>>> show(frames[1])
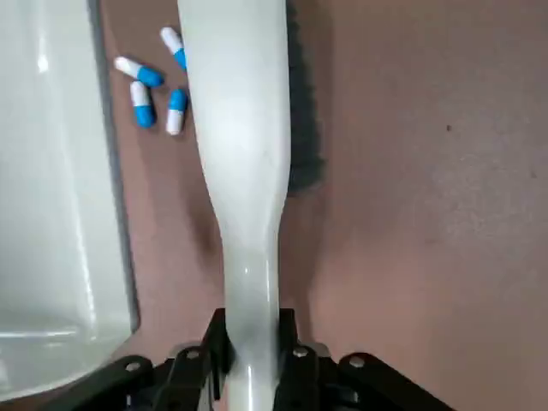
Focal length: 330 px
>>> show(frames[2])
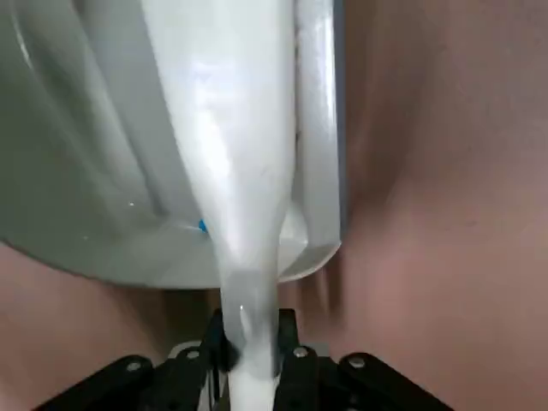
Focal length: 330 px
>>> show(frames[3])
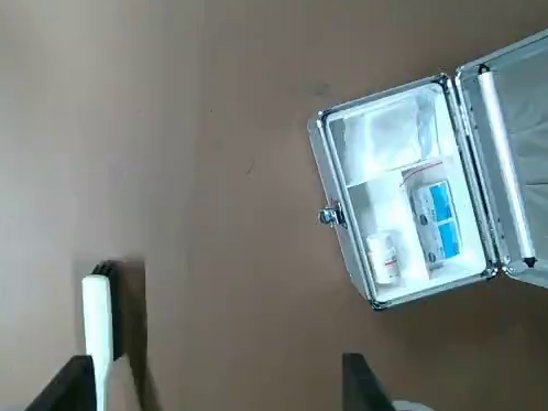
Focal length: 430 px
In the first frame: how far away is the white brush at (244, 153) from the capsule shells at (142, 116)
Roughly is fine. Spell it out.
three inches
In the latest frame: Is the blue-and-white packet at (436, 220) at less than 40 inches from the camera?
yep
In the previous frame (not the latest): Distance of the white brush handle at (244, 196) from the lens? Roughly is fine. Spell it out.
five inches
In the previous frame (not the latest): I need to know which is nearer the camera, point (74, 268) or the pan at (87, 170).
point (74, 268)
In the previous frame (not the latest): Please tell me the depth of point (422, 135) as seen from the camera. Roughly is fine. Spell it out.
six inches
